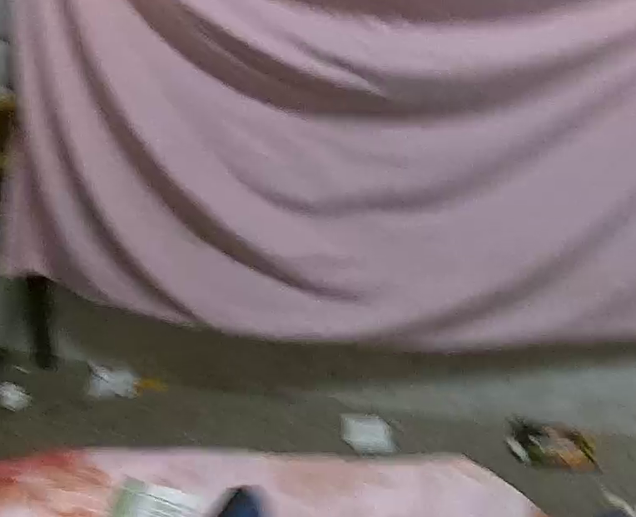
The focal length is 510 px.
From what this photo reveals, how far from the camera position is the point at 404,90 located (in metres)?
0.94

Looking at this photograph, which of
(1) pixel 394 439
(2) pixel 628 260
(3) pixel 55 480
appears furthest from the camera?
(1) pixel 394 439

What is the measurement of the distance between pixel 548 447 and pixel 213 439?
0.80m

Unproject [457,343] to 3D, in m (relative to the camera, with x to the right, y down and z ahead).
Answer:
(0.295, 0.179, 1.047)

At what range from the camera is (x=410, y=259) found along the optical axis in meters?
1.01

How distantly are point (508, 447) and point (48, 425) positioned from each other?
1.12 m

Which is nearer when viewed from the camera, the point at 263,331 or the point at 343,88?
the point at 343,88

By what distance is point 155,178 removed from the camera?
1013 millimetres

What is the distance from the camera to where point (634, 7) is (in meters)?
0.81

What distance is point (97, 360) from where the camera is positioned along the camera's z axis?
130.3 centimetres

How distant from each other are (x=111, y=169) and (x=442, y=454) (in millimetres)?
960

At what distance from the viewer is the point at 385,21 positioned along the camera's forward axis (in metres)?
0.93

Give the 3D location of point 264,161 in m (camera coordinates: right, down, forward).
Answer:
(-0.113, -0.196, 1.018)

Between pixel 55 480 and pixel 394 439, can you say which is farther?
pixel 394 439

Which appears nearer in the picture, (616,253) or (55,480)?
(55,480)

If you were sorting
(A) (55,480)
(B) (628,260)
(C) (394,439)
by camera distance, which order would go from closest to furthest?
(A) (55,480) < (B) (628,260) < (C) (394,439)

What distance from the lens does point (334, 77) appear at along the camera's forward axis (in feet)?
3.12

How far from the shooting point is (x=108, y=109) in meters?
0.98

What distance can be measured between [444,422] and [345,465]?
0.95 m

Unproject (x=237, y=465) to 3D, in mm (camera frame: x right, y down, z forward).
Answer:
(-60, 137, 328)

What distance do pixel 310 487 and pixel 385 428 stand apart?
90.2cm

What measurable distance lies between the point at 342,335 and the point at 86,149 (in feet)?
2.25

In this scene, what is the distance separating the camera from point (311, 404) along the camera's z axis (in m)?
1.24
